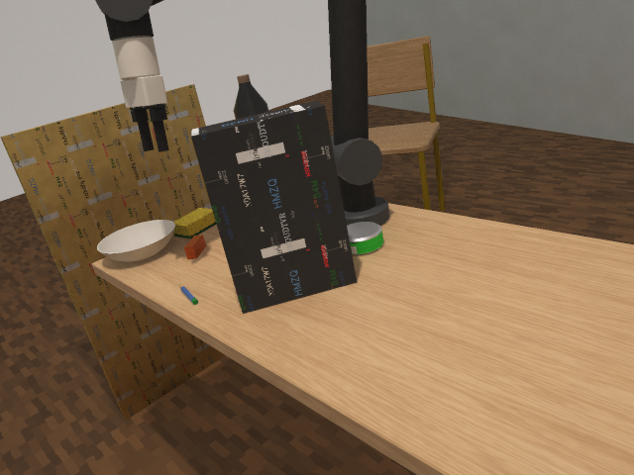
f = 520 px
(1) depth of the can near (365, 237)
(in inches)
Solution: 37.5 in
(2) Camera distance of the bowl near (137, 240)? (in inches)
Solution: 48.6 in
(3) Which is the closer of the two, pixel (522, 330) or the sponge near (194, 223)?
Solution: pixel (522, 330)
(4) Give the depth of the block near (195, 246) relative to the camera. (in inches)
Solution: 43.3 in
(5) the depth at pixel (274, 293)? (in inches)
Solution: 33.6 in
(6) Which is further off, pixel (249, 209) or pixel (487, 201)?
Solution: pixel (487, 201)
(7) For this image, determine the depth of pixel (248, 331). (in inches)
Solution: 31.7 in
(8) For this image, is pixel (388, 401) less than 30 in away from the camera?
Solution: yes
